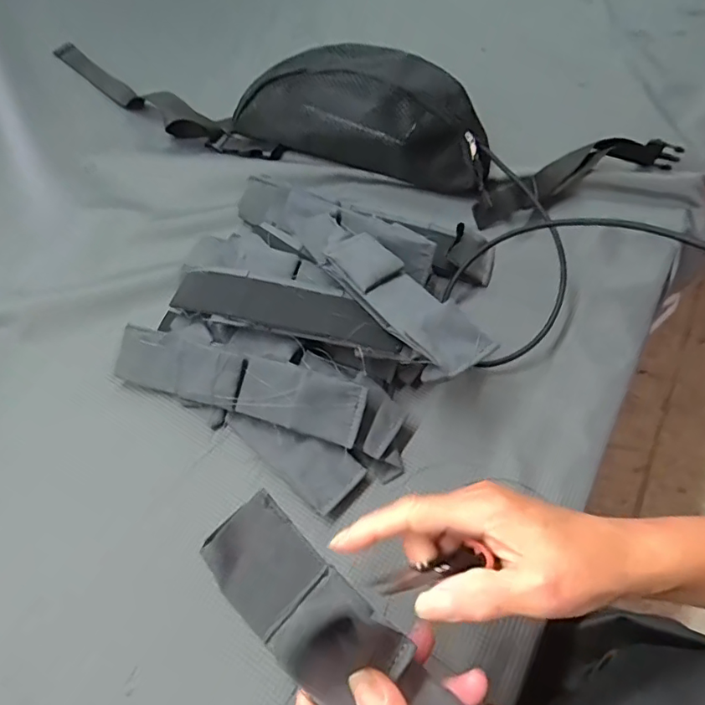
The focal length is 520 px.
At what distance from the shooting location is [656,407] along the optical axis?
1400mm

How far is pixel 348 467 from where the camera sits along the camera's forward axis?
0.385m

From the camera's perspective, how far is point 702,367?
1.432 meters

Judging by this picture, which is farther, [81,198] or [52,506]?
[81,198]

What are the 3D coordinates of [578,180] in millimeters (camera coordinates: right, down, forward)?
(245, -186, 564)

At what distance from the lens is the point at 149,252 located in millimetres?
484

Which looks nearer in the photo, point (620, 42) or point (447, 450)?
point (447, 450)

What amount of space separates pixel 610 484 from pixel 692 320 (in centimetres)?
55.3

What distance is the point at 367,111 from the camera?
0.545 m

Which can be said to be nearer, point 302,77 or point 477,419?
point 477,419

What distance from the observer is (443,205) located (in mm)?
548

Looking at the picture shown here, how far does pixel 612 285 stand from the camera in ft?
1.685

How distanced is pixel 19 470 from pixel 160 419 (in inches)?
4.14

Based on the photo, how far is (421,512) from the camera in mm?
250

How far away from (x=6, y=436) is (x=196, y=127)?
0.375 m

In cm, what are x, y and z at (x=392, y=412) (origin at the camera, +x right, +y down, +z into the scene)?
(3.0, 4.6, 39.9)

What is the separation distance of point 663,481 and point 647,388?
301 millimetres

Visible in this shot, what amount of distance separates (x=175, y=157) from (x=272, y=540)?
1.569 ft

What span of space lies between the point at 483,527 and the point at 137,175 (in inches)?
20.30

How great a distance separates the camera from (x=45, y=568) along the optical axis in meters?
0.362

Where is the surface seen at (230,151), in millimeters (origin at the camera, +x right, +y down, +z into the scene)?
(-137, -226, 585)

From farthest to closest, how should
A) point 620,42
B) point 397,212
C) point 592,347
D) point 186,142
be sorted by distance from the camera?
point 620,42, point 186,142, point 397,212, point 592,347

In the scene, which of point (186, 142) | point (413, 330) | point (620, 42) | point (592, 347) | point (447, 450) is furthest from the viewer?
point (620, 42)
